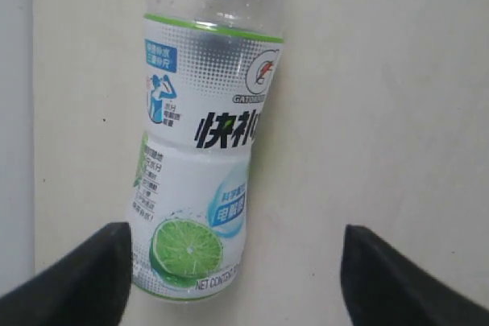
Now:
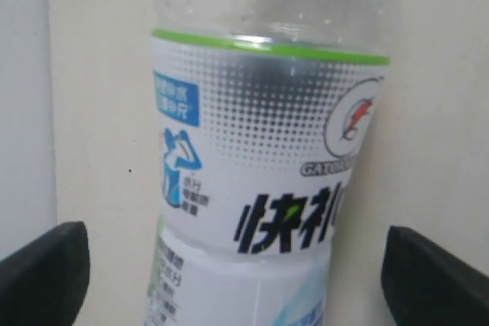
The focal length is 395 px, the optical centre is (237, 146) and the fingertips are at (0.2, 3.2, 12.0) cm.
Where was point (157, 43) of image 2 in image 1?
[151, 23]
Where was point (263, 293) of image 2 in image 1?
[210, 172]
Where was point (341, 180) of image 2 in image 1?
[255, 108]
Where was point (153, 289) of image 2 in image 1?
[140, 179]
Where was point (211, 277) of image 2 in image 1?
[180, 163]
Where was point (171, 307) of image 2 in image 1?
[154, 186]
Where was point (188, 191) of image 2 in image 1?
[167, 112]
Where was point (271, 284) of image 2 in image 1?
[215, 167]
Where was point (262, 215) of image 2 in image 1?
[211, 125]
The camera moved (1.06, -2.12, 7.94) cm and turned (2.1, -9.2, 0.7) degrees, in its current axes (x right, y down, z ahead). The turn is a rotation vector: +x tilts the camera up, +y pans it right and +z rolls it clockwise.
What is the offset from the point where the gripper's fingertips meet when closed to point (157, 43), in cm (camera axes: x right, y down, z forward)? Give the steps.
Match in image 1: (151, 23)
Lens distortion: small
Without the rotation = (151, 23) rotated by (-2.1, 9.2, -0.7) degrees = (215, 42)
Disparity in x = 215 − 157 = 58 px
Pixels from centre = 215 − 237 = -22 px
Depth = (focal length × move right − pixels from centre × move ahead) ÷ disparity = (395 × 1.06 − (-22) × 7.94) ÷ 58 = (418.7 − (-174.68)) ÷ 58 = 593.38 ÷ 58 = 10.2 cm
Right of the camera = (x − centre x) × depth ÷ focal length = (157 − 237) × 10.2 ÷ 395 = -2.1 cm
Down from the camera = (y − centre y) × depth ÷ focal length = (43 − 146) × 10.2 ÷ 395 = -2.7 cm
Offset = (right, down, depth) − fingertips = (-2.1, -2.7, 10.2) − (0.2, 3.2, 12.0) = (-2.3, -5.9, -1.8) cm
If I closed now, would that point be between the fingertips? no
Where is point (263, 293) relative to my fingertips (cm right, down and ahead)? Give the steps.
Match in image 1: (210, 172)
Lens distortion: small
Without the rotation = (210, 172) rotated by (-2.1, 9.2, -0.7) degrees = (274, 187)
Disparity in y = 187 − 293 = -106 px
Pixels from centre = 187 − 146 = 41 px
Depth = (focal length × move down − pixels from centre × move ahead) ÷ disparity = (395 × (-2.12) − 41 × 7.94) ÷ (-106) = (-837.4 − 325.54) ÷ (-106) = -1162.94 ÷ (-106) = 11.0 cm
Right of the camera = (x − centre x) × depth ÷ focal length = (263 − 237) × 11.0 ÷ 395 = 0.7 cm
Down from the camera = (y − centre y) × depth ÷ focal length = (293 − 146) × 11.0 ÷ 395 = 4.1 cm
Offset = (right, down, depth) − fingertips = (0.7, 4.1, 11.0) − (0.2, 3.2, 12.0) = (0.5, 0.9, -1.0) cm
If I closed now, would that point be between the fingertips? yes
